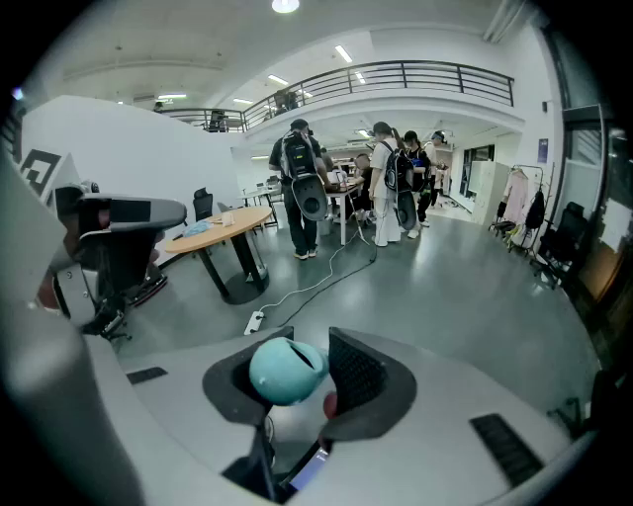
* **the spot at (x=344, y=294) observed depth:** 4.2ft.
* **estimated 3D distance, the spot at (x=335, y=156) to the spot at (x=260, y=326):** 14.1ft.
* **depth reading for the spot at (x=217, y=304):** 4.2ft.
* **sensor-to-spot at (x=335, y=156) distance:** 12.1ft.
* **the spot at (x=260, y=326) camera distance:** 3.5ft.
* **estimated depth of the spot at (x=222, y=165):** 7.7ft.
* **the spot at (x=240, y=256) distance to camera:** 5.0ft.
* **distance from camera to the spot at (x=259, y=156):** 14.5ft.
